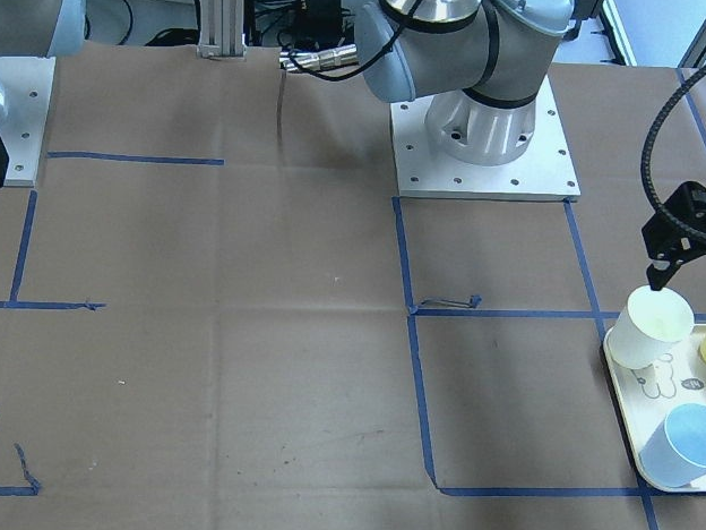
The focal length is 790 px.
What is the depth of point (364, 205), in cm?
106.3
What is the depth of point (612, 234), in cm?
105.7
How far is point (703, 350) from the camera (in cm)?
95.8
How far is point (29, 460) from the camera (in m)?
0.86
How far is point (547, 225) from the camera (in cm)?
106.4
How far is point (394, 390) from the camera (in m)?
0.93
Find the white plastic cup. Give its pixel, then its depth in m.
(652, 319), 0.943 m
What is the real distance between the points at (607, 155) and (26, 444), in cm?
89.4
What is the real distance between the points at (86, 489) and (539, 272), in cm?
63.1
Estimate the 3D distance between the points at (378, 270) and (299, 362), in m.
0.18
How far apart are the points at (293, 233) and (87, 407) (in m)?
0.35
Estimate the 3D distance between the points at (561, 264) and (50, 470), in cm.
69.2
